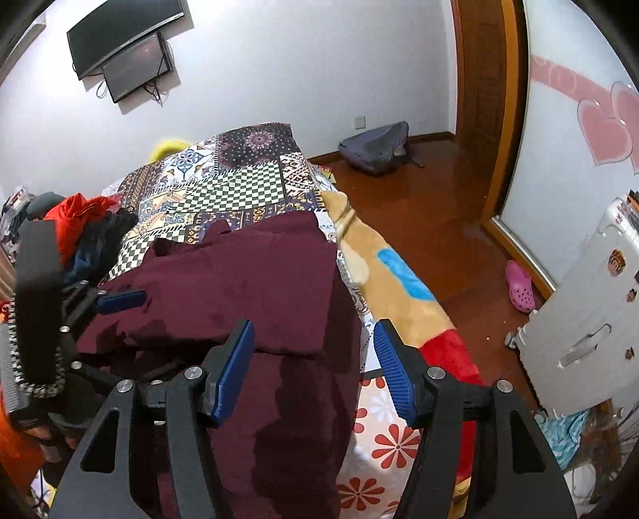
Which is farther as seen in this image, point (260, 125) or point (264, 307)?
point (260, 125)

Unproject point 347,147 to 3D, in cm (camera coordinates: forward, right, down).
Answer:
(135.7, 21.2, -69.9)

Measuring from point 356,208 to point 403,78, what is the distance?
1.073 metres

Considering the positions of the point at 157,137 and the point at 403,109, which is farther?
the point at 403,109

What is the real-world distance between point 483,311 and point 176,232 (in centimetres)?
98.3

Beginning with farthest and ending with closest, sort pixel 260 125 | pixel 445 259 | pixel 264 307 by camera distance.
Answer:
pixel 445 259, pixel 260 125, pixel 264 307

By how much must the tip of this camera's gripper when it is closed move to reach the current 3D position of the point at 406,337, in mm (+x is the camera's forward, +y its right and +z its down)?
(79, 86, 30)

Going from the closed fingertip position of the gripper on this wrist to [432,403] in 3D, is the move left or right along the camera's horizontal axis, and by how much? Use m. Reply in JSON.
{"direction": "right", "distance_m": 0.037}

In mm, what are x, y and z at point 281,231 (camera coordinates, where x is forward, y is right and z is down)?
(261, -32, -35)

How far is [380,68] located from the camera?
1189mm

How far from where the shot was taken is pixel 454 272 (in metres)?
0.880

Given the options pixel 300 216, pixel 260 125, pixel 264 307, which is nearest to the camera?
pixel 264 307

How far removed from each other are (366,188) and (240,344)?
1366 mm

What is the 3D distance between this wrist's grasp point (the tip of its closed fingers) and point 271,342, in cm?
3.8

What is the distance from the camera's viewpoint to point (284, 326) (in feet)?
0.514

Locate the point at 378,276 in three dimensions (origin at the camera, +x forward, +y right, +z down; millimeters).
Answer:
(272, 75, 14)

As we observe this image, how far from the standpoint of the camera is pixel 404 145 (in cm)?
134.0

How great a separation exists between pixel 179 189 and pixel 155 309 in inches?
21.57

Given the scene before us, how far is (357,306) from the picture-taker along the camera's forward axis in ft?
0.760

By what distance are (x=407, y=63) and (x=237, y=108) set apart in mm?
1184

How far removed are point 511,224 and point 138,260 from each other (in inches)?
50.69

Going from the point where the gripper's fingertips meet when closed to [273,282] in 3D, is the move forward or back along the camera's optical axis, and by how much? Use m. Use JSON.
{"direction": "forward", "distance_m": 0.053}

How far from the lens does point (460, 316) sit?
2.489 feet

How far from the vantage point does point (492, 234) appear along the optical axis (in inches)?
37.18

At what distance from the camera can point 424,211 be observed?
114.0 centimetres

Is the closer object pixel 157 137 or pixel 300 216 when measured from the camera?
pixel 300 216

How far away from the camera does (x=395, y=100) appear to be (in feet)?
4.524
